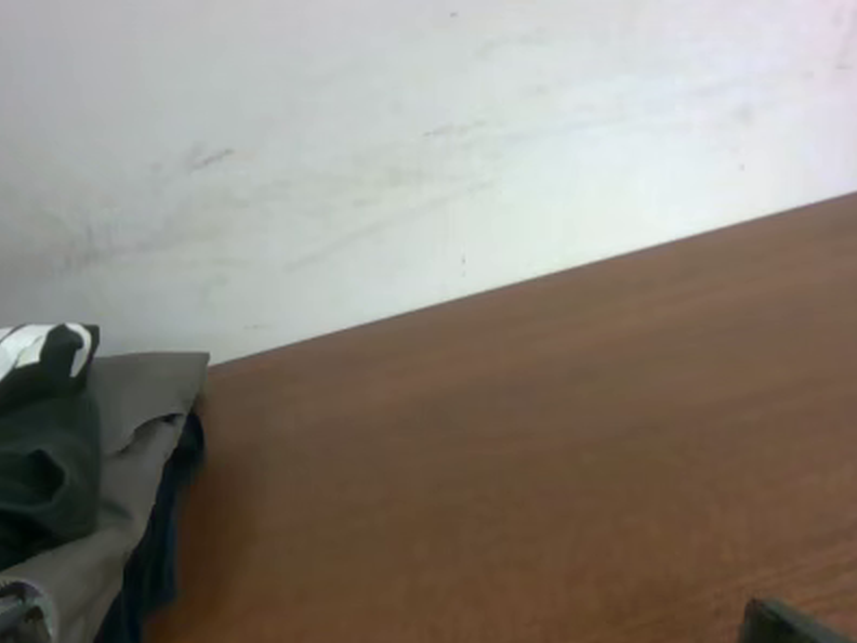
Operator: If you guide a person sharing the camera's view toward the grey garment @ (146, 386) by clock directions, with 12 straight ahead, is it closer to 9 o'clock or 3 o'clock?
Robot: 9 o'clock
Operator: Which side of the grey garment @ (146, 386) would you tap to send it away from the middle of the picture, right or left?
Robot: right
